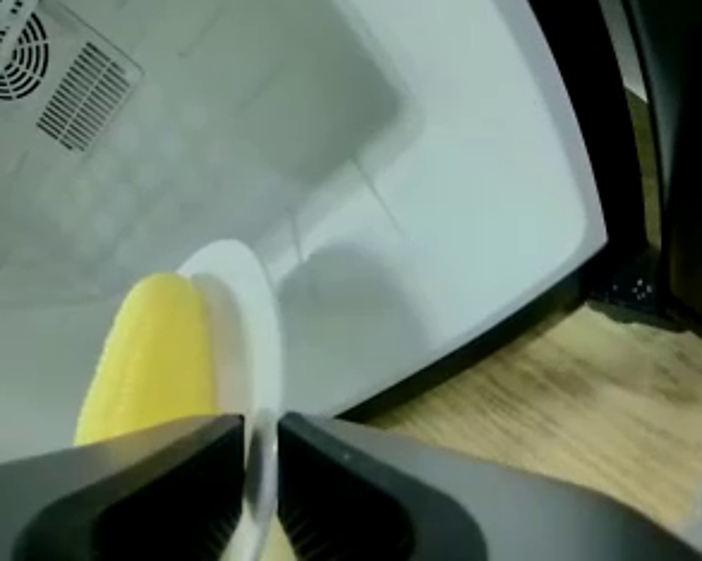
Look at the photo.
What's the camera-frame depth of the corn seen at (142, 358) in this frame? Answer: 0.122 metres
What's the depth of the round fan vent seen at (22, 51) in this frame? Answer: 0.165 metres
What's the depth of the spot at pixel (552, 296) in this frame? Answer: 0.151 metres
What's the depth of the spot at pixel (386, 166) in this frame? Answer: 0.229 metres
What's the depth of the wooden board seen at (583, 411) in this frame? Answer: 0.151 metres
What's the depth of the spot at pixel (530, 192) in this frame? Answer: 0.141 metres
